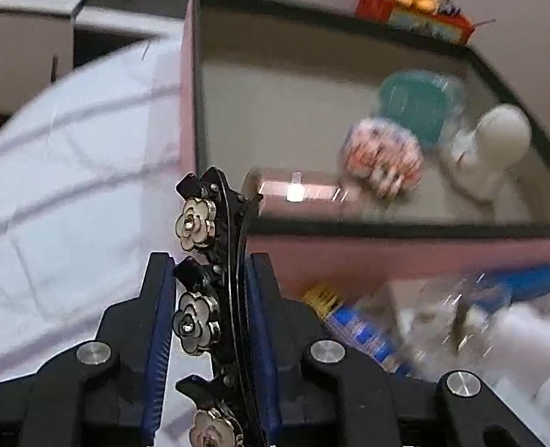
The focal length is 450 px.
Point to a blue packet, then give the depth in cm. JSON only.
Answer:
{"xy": [361, 327], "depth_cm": 20.4}

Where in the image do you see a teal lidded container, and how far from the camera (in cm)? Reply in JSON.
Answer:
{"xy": [416, 105], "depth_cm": 32.9}

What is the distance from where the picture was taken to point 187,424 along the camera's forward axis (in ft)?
0.552

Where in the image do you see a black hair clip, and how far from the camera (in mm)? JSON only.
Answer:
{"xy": [219, 327], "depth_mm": 106}

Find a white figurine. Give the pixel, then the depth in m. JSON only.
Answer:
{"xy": [492, 145], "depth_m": 0.288}

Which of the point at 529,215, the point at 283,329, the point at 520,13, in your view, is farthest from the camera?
the point at 520,13

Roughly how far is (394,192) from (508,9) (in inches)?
60.52

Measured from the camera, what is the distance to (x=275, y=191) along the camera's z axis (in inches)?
7.99

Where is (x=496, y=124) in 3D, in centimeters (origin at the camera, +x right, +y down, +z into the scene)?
(15.8, -6.3, 28.3)

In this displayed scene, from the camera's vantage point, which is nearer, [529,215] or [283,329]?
[283,329]

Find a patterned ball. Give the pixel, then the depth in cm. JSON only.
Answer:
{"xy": [383, 153], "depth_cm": 28.2}

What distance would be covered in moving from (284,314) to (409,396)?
32 millimetres

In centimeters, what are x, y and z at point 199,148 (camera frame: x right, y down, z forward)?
(-3.4, -3.4, 19.9)

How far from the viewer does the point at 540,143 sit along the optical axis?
0.320m

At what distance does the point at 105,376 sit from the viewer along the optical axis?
0.234 feet

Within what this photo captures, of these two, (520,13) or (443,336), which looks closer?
(443,336)

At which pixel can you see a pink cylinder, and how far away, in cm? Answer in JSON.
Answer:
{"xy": [299, 193], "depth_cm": 20.6}

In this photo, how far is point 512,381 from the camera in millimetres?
190

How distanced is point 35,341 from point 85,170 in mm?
108

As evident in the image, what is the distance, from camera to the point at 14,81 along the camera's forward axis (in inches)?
40.00

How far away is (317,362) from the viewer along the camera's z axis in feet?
0.254

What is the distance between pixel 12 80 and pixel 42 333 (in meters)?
1.121

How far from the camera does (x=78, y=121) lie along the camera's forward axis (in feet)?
0.855
